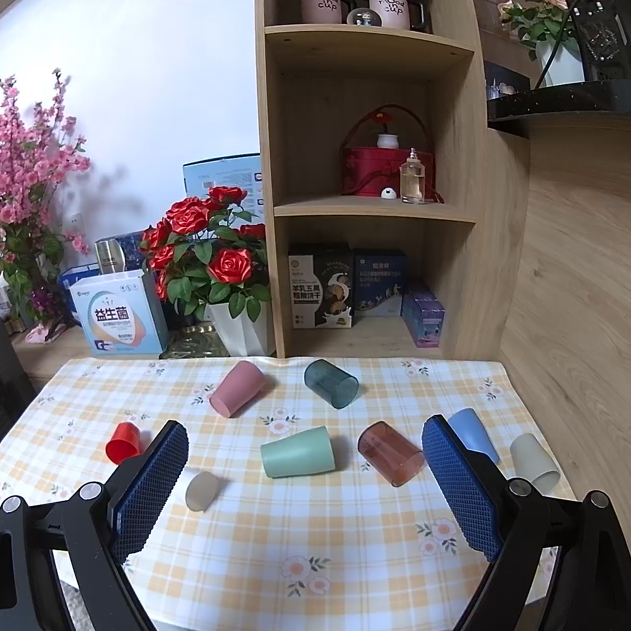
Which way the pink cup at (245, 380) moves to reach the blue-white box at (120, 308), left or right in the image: left.
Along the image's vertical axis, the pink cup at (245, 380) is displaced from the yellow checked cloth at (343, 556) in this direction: up.
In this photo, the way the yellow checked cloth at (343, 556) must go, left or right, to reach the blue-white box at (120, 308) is left.
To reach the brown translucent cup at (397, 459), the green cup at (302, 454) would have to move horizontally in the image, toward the right.
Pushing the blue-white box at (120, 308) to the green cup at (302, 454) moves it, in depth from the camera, closer
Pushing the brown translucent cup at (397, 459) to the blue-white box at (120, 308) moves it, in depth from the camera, farther
